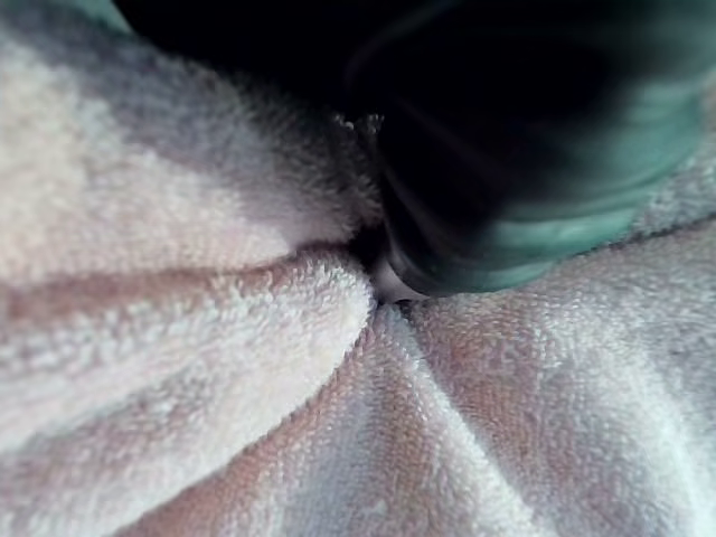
what's the real distance pixel (491, 203) to pixel (263, 492)
Round it.
3 inches
In terms of distance from the camera, does pixel (263, 492) exceed pixel (53, 121)?
yep
From where this photo was taken, how far away is pixel (162, 303)? Round it.
2 inches
Which sits in front relative to the camera, pixel (391, 465) or pixel (19, 125)?
pixel (19, 125)
